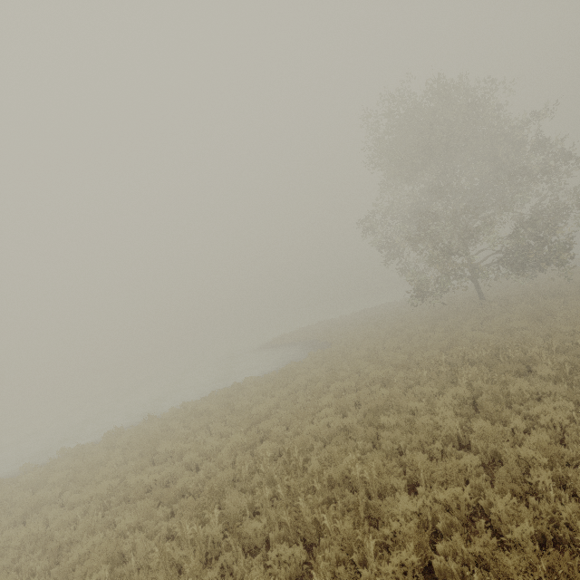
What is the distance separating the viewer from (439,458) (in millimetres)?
7207

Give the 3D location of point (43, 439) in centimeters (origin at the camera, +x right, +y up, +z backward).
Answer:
(-1709, -1042, -2014)

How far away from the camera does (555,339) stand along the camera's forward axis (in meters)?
11.5

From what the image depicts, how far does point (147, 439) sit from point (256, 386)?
613 cm

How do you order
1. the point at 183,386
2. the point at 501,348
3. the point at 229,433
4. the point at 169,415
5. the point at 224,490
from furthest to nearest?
the point at 183,386, the point at 169,415, the point at 501,348, the point at 229,433, the point at 224,490

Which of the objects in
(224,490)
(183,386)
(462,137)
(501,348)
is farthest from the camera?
(183,386)

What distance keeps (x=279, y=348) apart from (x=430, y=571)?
2710 centimetres

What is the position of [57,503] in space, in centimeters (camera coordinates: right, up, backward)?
(-818, -751, -1021)

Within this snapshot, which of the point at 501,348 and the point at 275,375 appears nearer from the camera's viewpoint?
the point at 501,348

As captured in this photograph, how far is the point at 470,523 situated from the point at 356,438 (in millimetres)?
4073

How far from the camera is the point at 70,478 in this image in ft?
37.4

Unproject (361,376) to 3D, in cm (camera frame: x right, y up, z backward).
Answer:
(345, -419, -1405)

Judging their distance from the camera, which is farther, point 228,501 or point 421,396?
point 421,396

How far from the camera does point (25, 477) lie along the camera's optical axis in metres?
12.0

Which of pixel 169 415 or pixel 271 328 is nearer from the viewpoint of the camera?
pixel 169 415

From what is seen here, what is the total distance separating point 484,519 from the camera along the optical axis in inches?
207

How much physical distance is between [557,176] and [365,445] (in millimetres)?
23207

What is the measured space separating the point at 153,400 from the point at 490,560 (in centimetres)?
2427

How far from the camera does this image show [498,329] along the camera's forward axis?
15867mm

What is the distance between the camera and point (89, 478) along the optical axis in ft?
34.1
